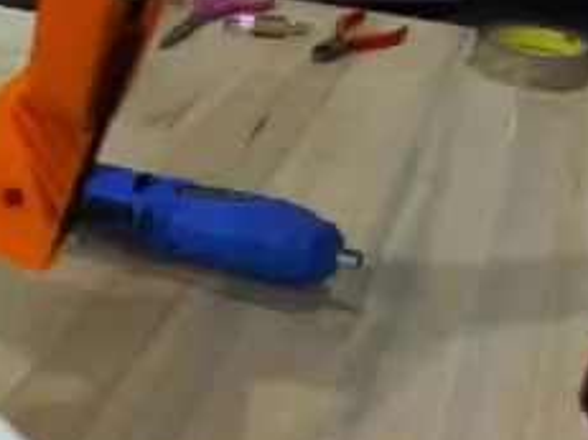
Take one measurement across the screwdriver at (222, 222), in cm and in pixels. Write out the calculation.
Real size ≈ 4.3 cm
Edges: (213, 269), (229, 192)
Size in pixels = √((229 − 213)² + (269 − 192)²) = 79 px
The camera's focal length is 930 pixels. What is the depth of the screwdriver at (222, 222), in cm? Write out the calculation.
Distance = focal length × real size / size in pixels = 930 × 4.3 / 79 = 50.6 cm
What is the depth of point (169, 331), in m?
0.477
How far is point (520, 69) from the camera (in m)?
0.788
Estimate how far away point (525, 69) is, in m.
0.786
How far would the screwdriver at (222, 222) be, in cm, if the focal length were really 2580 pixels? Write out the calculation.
Distance = focal length × real size / size in pixels = 2580 × 4.3 / 79 = 140.4 cm
